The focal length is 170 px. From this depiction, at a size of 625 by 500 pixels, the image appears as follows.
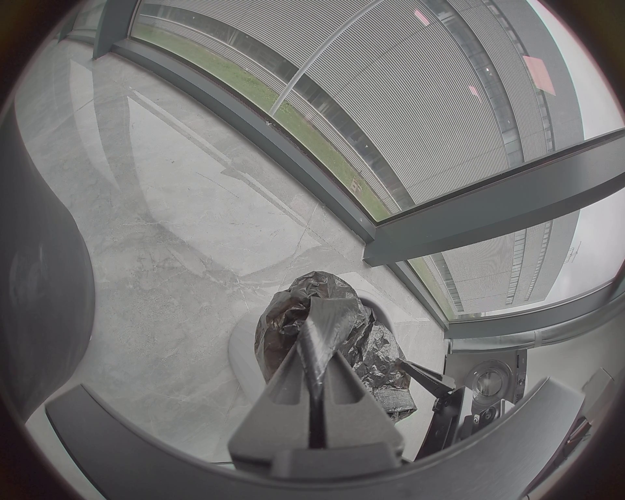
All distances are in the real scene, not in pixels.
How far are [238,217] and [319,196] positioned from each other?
26.9cm

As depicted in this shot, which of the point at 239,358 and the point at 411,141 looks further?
the point at 411,141

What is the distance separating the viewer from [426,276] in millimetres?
851

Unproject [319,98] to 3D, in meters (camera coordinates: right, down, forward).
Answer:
(0.019, -0.389, 0.339)

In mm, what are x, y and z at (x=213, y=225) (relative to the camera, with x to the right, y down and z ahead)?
(-210, -54, 324)

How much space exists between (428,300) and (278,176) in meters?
1.055

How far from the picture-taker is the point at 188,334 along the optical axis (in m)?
0.252

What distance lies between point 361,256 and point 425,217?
0.264 m

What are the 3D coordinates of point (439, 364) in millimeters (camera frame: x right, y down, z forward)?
(1132, 1009, 1103)

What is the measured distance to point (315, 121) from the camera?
39.8 cm

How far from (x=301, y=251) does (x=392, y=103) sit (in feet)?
1.458

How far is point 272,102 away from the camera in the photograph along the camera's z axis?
0.371 m

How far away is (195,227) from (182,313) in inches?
6.76

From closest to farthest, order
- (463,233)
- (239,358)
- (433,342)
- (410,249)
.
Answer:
(239,358), (463,233), (410,249), (433,342)

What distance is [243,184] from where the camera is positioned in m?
0.382

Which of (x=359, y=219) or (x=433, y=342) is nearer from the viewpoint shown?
(x=359, y=219)

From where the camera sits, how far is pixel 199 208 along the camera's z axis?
0.309 meters

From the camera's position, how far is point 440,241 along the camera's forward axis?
1.370 ft

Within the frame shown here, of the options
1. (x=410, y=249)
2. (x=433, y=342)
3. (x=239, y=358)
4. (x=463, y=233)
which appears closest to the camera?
(x=239, y=358)

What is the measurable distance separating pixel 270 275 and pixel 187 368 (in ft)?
0.868

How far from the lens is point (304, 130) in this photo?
0.429m

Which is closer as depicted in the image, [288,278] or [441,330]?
[288,278]

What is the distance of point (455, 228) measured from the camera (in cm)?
38.8
